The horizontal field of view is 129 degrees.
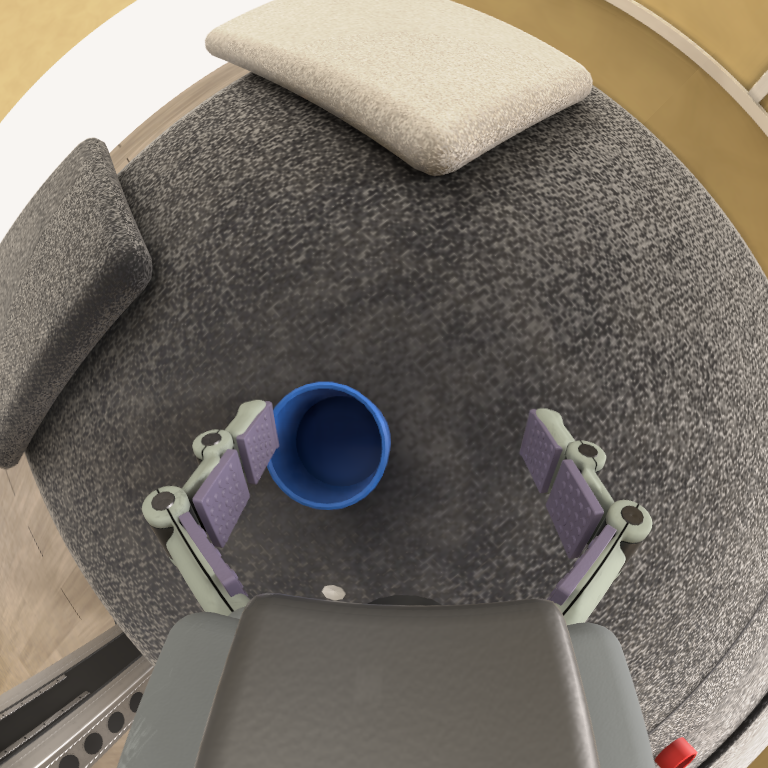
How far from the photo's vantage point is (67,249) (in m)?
0.183

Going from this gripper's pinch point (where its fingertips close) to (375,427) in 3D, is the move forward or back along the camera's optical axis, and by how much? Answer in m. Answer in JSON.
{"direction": "forward", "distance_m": 0.066}

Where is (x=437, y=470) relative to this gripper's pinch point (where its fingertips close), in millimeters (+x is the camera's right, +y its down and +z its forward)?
(26, 35, 65)

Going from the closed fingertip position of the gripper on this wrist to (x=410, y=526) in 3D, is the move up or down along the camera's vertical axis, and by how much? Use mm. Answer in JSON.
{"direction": "down", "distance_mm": 71}

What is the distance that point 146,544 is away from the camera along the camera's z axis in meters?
0.203

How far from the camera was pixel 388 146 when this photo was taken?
21.3cm

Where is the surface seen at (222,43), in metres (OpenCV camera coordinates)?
(-0.189, -0.399, 0.222)

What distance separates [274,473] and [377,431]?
0.071 metres

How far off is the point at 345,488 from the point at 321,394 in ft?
0.187

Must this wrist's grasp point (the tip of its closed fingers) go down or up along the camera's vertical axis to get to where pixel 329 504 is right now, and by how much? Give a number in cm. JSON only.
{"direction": "down", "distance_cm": 3.9}

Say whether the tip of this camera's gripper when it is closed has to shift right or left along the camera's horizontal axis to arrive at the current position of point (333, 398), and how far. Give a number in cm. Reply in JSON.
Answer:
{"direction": "left", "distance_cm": 3.8}

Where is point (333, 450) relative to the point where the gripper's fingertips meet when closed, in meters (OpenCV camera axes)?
(-0.038, 0.022, 0.066)

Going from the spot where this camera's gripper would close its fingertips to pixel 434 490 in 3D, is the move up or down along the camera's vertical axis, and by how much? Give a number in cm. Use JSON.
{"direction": "down", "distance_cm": 4.8}

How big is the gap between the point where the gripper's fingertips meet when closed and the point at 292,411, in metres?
0.071

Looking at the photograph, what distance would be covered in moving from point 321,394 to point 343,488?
5.7 centimetres

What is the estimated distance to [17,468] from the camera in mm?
951

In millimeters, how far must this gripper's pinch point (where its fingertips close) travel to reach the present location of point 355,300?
111

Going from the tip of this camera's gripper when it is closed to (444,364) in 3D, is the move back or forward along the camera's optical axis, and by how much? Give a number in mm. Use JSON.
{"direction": "forward", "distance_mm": 72}

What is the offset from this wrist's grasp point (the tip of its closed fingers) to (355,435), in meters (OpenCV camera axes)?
(-0.024, 0.013, 0.066)

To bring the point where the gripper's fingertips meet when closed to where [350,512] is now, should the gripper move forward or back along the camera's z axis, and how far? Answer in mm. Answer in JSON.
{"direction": "forward", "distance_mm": 64}
